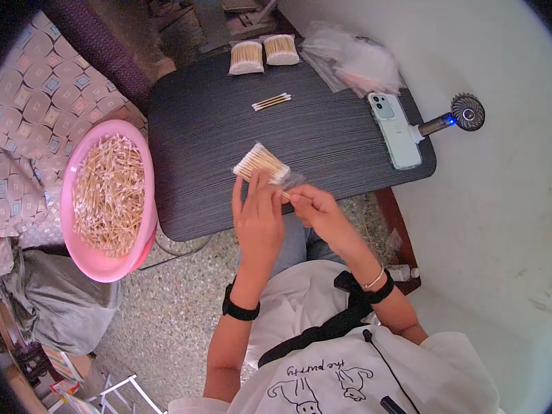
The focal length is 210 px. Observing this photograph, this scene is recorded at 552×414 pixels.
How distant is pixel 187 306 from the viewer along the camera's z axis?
835 millimetres

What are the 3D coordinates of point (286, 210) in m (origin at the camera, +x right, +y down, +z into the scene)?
(0.015, 0.005, 0.314)

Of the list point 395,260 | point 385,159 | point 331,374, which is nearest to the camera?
point 331,374

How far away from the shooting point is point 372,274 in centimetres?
28.0

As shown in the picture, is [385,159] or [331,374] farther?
[385,159]

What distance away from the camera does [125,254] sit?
0.349 metres

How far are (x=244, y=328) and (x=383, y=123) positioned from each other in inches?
17.54

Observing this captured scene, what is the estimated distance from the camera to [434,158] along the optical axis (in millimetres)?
356

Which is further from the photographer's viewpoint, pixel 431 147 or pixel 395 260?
pixel 395 260

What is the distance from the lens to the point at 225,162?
359 millimetres

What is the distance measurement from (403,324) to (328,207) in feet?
0.849

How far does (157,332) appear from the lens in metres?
0.830

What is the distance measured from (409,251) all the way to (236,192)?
729 mm

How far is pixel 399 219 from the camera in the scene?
2.341 feet

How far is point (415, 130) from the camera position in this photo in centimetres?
34.6

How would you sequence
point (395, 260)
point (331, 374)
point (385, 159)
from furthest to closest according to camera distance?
1. point (395, 260)
2. point (385, 159)
3. point (331, 374)

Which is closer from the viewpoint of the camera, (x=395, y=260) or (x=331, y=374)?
(x=331, y=374)

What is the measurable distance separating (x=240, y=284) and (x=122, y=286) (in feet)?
3.184

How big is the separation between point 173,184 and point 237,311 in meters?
0.252

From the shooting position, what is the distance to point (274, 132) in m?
0.357

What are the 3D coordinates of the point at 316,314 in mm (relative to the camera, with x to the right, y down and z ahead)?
(74, 196, 346)

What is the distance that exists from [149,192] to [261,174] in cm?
19.5

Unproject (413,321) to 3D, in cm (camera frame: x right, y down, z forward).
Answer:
(24.9, 20.6, 28.1)
